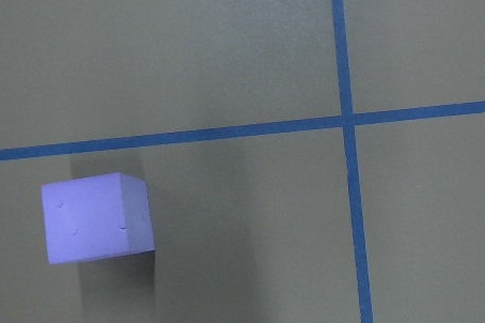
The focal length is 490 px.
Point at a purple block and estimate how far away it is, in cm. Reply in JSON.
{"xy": [97, 218], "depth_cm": 36.0}
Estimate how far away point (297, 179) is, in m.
0.417
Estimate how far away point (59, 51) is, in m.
0.435
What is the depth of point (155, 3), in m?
0.434
